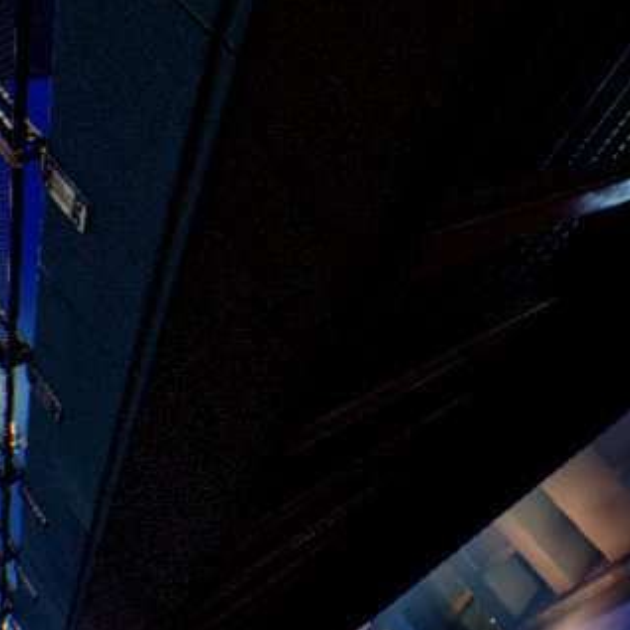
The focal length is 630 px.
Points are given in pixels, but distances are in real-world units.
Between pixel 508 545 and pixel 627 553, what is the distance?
7983mm

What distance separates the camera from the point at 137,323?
451 cm

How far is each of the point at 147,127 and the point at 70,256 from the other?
5.50 ft

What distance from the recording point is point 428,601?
1040 inches

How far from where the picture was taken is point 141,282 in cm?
426

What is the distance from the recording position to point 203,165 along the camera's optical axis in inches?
133

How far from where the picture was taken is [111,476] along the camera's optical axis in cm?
601

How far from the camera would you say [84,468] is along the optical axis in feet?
20.9

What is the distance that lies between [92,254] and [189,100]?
1.79 m

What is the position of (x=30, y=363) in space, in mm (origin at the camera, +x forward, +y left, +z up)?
(6343, 2565, -431)

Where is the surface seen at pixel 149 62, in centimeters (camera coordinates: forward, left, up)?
(335, 82, 129)

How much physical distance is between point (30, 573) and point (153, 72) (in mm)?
8506

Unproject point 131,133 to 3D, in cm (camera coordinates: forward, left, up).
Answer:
(372, 100, 102)

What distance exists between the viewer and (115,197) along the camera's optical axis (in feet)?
13.5

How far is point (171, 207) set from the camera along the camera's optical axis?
370cm

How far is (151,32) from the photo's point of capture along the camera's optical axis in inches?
128
